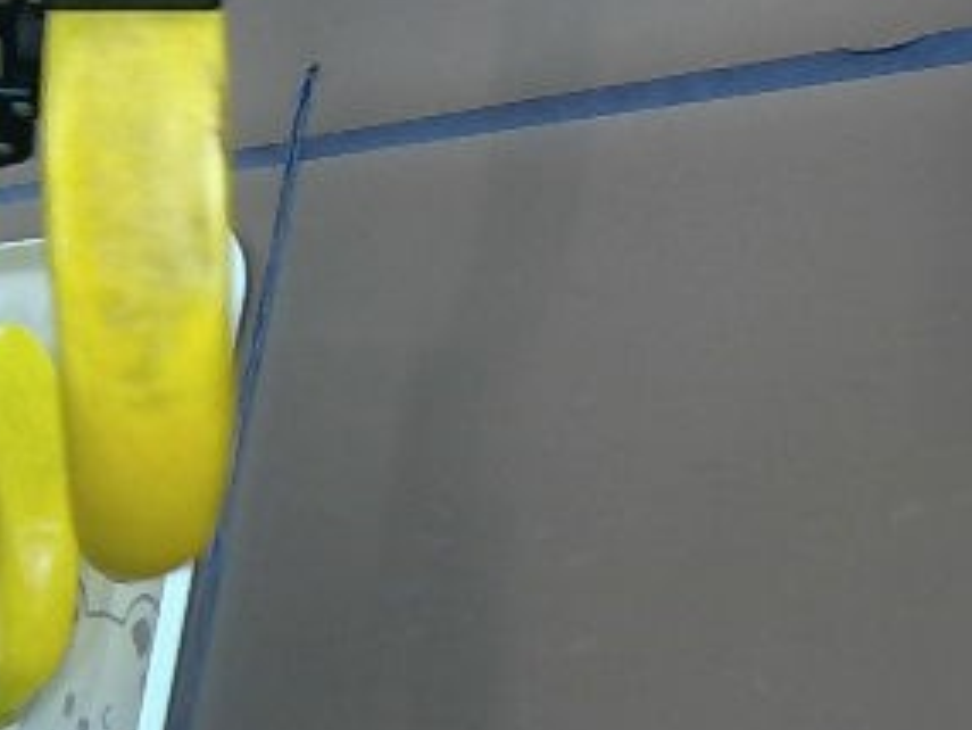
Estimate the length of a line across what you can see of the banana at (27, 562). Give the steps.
Real size ≈ 17.3 cm
Endpoints: (21, 328), (32, 696)
Apparent size = sqrt((32 - 21)^2 + (696 - 328)^2) = 368 px
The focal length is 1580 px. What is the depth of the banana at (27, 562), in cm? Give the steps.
Distance = focal length * real size / apparent size = 1580 * 17.3 / 368 = 74.3 cm
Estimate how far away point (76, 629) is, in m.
0.677
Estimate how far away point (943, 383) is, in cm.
39.2
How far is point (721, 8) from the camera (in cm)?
48.5
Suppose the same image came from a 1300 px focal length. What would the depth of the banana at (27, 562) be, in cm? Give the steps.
Distance = focal length * real size / apparent size = 1300 * 17.3 / 368 = 61.1 cm
